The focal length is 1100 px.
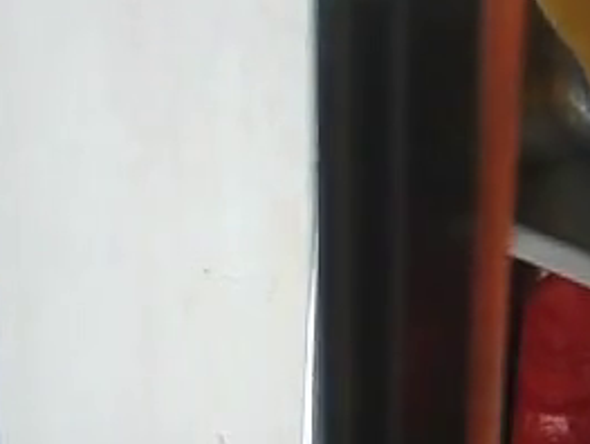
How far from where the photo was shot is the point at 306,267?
0.35 metres

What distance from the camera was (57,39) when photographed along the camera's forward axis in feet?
1.57

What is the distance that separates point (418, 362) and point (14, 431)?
0.55m

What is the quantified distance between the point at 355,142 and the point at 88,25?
1.300 ft

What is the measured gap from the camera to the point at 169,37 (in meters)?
0.40

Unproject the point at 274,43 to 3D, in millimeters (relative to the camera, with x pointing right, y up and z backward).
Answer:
(-6, 56, -348)

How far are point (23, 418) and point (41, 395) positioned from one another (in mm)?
30

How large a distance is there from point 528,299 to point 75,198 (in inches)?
11.34

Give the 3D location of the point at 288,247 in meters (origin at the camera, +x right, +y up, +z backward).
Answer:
(-0.002, -0.008, -0.359)

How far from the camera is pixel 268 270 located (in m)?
0.37

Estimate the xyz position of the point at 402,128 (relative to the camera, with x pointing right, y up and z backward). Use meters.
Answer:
(0.007, 0.006, -0.071)

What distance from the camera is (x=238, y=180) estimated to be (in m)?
0.38

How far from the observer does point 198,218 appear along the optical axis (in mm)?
403

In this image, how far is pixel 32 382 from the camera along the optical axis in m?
0.56

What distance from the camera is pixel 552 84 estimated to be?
0.23m

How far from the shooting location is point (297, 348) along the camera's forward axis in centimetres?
36.3

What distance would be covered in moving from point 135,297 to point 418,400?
0.39 m

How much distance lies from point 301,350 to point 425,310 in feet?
0.95
